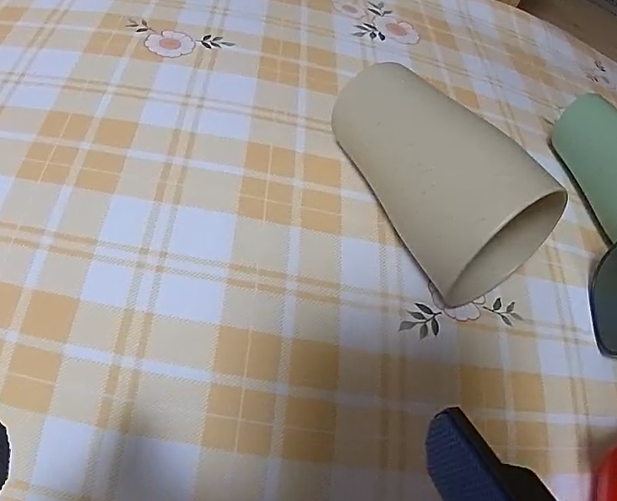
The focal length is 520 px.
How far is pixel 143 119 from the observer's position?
0.253 meters

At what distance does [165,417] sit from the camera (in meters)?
0.175

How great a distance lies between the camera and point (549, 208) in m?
0.223

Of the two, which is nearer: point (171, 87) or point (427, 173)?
point (427, 173)

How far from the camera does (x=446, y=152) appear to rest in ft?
0.678

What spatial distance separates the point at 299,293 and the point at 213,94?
129mm

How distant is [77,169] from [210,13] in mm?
168

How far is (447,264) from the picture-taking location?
20.2 centimetres

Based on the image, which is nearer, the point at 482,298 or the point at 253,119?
the point at 482,298

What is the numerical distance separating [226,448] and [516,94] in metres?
0.335

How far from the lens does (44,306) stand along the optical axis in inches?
7.23

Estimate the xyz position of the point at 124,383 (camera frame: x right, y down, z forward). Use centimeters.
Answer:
(-6.6, 4.9, 17.7)

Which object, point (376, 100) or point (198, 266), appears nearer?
point (198, 266)

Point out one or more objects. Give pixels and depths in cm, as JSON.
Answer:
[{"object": "table", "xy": [132, 246], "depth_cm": 21.0}]

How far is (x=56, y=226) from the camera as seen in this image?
205 mm

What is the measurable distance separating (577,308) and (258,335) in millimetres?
181

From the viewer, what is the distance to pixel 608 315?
248 mm

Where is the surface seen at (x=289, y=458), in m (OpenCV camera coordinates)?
(-0.005, 0.075, 0.179)
